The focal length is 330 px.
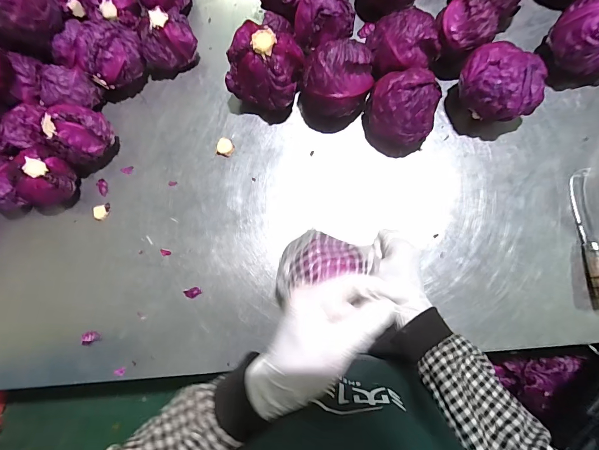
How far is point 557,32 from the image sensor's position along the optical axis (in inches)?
19.52

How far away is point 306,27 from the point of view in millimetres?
515

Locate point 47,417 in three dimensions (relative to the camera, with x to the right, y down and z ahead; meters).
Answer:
(-1.151, 0.873, 1.438)

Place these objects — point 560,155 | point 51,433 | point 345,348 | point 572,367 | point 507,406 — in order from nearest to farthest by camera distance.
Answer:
point 345,348 → point 507,406 → point 560,155 → point 572,367 → point 51,433

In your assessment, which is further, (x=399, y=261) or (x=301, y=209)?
(x=301, y=209)

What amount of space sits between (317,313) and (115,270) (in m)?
0.431

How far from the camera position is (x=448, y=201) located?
527 mm

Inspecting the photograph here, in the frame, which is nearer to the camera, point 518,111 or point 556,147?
point 518,111

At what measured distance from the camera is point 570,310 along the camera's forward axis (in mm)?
502

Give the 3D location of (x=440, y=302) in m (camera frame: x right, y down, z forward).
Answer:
(0.212, 0.117, 0.515)

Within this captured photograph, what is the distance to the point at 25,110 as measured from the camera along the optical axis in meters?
0.510

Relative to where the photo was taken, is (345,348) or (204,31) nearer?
(345,348)

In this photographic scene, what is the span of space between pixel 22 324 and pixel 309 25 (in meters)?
0.700

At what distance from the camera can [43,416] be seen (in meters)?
1.433

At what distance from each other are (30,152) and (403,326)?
1.985 feet

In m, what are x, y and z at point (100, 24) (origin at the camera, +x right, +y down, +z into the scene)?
(-0.320, -0.321, 0.500)

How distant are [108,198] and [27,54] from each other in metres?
0.273

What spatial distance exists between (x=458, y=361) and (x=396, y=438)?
147mm

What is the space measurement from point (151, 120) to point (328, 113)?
0.321 meters

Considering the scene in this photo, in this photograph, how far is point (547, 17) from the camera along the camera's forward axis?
0.551 m

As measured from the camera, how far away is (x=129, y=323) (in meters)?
0.529

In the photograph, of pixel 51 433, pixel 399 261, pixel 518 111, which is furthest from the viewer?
pixel 51 433

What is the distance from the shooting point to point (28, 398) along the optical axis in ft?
4.616
